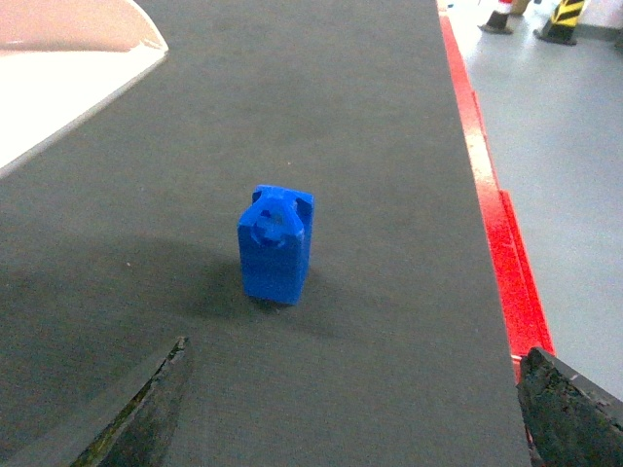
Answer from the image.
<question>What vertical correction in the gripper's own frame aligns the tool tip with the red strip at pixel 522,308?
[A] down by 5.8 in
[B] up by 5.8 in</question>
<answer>A</answer>
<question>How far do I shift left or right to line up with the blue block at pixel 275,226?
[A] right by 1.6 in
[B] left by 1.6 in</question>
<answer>B</answer>
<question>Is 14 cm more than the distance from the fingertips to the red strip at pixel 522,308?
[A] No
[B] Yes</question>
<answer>A</answer>
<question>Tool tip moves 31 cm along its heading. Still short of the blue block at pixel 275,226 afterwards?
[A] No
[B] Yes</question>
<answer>A</answer>
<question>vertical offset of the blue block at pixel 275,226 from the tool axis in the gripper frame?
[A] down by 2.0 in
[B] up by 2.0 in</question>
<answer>A</answer>
